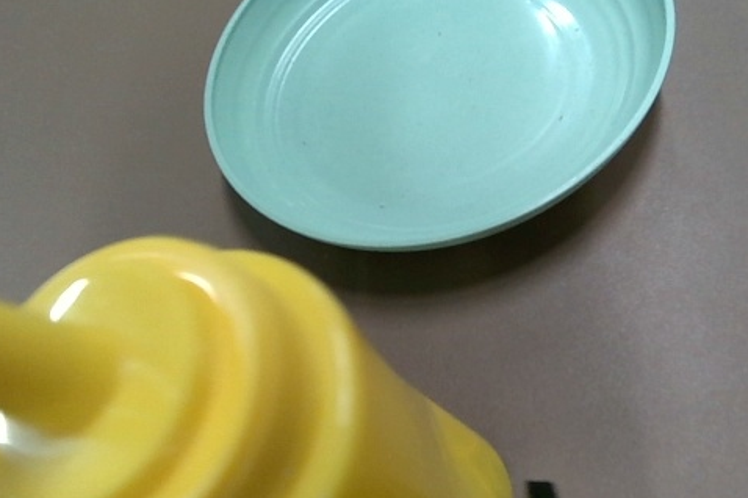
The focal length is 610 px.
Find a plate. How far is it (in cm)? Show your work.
Location: (431, 72)
Opposite edges: (207, 81), (661, 81)
Size in pixels = 661 − 207 = 454 px
True size ≈ 19.0 cm
Depth = focal length × true size ÷ size in pixels = 610 × 19.0 ÷ 454 = 25.5 cm
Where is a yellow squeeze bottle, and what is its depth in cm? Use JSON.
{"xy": [194, 445], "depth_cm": 6.0}
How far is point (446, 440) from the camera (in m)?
0.13
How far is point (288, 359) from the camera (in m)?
0.07
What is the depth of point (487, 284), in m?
0.23
